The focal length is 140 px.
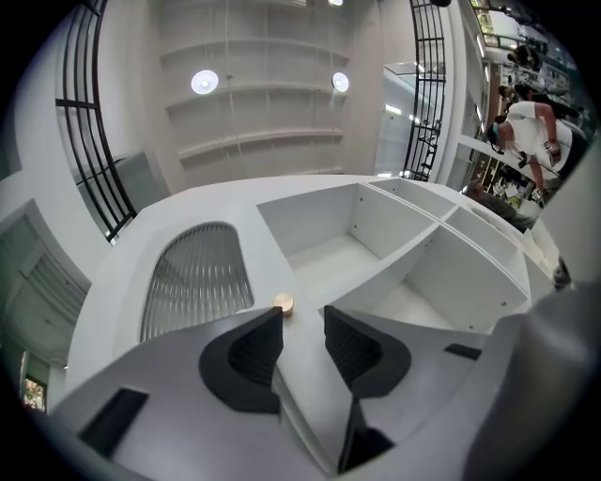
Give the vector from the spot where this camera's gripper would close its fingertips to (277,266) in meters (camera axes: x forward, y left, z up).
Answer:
(0.081, 0.043, 0.016)

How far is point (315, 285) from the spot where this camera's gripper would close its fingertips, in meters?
0.351

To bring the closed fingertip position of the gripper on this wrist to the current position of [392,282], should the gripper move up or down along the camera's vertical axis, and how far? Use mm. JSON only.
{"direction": "down", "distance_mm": 53}

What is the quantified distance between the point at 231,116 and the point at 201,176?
1.846 meters

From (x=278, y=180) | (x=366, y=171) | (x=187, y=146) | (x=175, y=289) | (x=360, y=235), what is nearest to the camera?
(x=175, y=289)

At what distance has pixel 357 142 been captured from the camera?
4.191 meters

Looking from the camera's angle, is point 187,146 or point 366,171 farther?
point 366,171

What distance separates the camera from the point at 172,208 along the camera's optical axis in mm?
1071

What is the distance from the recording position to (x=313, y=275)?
47.5 cm

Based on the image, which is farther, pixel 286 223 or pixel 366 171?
pixel 366 171

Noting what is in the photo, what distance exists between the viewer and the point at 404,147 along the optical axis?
4.613 meters

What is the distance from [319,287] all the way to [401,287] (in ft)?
0.925

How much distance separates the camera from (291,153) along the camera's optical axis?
4.143 metres

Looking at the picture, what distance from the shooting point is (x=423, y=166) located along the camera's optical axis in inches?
135.30

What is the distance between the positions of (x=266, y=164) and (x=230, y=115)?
1.752m

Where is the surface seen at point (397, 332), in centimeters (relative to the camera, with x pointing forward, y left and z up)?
(5.3, -4.5, -4.4)

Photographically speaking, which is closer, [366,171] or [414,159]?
[414,159]

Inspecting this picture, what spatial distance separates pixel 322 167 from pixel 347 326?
18.248ft

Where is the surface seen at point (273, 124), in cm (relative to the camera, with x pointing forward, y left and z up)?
(339.6, 83.3, 331.1)

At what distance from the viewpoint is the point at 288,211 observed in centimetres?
43.2

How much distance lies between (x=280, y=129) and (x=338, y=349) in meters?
4.858

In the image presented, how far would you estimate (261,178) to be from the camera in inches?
57.73

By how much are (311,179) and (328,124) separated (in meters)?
4.300

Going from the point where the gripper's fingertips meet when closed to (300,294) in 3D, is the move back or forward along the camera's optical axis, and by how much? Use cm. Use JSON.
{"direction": "forward", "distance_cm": 4.8}

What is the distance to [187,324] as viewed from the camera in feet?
0.423

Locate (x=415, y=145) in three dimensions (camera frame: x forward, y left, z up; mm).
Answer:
(3328, -3612, 3018)

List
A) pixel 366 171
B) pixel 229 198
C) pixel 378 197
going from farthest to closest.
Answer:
pixel 366 171 > pixel 229 198 > pixel 378 197
